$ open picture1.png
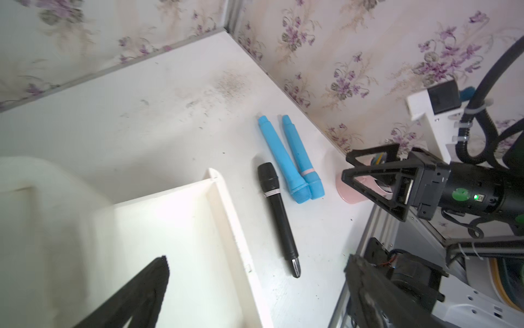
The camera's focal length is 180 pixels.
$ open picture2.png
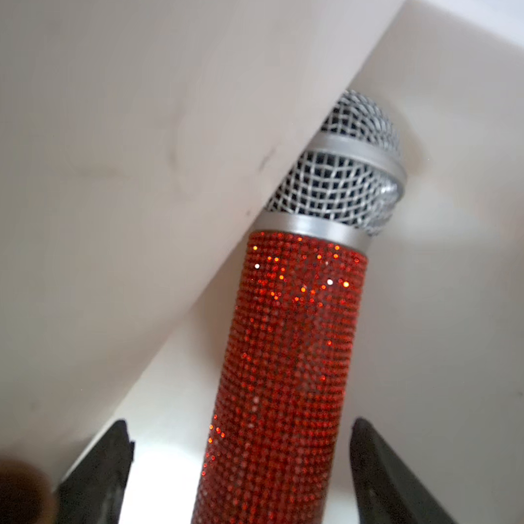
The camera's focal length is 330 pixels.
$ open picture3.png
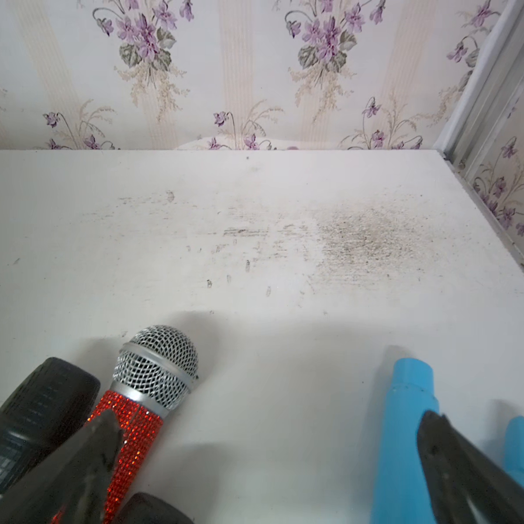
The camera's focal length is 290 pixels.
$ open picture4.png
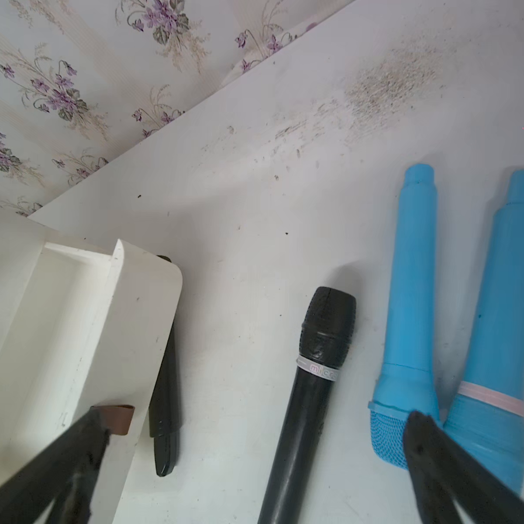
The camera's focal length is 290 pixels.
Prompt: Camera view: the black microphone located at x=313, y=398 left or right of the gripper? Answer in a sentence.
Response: I'm going with right.

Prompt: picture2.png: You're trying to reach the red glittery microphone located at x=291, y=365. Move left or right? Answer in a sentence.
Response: Pretty sure it's right.

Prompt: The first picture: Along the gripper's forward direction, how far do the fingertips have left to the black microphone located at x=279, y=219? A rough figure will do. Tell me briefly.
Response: 10 inches more.

